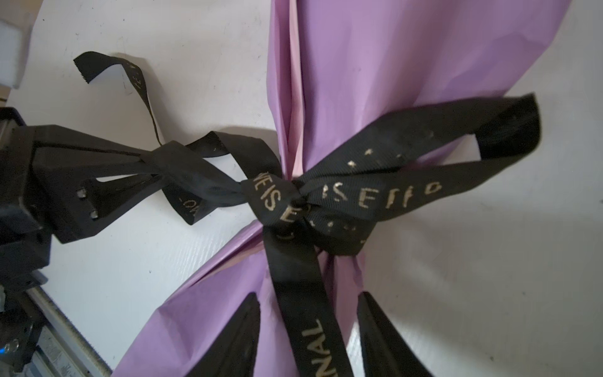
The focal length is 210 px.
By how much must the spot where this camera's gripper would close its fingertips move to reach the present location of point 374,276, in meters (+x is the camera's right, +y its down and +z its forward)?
(0.045, 0.008, 0.048)

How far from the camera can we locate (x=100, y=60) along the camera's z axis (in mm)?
274

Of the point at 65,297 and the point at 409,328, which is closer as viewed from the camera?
the point at 409,328

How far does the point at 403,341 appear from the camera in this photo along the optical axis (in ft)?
0.218

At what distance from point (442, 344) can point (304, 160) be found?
0.130 meters

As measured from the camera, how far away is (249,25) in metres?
0.208

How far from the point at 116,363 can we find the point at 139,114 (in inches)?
9.71

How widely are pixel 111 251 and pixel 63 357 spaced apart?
12.2cm

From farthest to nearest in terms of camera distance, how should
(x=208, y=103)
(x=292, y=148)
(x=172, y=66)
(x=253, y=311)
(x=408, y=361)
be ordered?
(x=172, y=66), (x=208, y=103), (x=292, y=148), (x=253, y=311), (x=408, y=361)

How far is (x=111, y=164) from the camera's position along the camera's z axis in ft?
0.476

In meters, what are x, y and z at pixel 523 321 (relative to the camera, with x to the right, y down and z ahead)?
(0.117, 0.071, 0.115)

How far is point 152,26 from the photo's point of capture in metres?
0.262

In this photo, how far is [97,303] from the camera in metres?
0.232

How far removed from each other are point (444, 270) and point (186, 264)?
21.0cm

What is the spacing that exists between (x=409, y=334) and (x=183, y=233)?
20.1 centimetres

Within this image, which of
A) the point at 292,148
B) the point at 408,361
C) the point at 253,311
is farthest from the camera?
the point at 292,148

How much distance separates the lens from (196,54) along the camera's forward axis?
228 millimetres

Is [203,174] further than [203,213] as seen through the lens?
No

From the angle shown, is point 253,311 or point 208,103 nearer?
point 253,311

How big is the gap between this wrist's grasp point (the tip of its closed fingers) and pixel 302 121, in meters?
0.082

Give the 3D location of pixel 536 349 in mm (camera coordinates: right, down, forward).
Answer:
(121, 83, 112)

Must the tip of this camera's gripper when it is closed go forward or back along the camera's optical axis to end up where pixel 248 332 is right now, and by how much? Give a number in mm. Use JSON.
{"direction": "back", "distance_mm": 18}

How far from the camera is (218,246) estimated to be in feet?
0.614

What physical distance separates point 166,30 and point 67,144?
0.186 metres

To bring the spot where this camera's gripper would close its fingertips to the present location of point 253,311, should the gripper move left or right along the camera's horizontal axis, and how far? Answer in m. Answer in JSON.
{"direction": "left", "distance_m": 0.021}

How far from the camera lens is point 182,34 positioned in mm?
240

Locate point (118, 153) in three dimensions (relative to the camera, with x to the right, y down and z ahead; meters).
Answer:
(-0.140, -0.020, 0.155)
